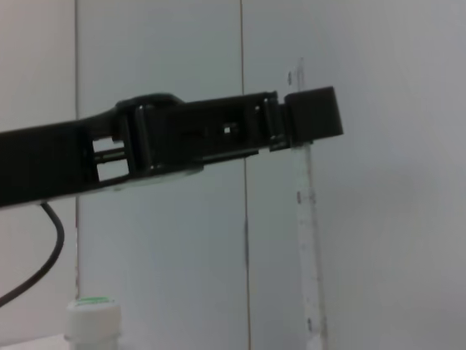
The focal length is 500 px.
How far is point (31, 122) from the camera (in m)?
0.815
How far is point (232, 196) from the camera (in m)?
0.579
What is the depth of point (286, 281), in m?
0.517
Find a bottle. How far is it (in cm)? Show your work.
Location: (94, 317)
Edge pixels: (66, 323), (120, 323)
Span in the image = 120 - 66 = 54 px
Real span ≈ 3.0 cm
Depth = focal length × real span / span in the image = 500 × 3.0 / 54 = 27.8 cm
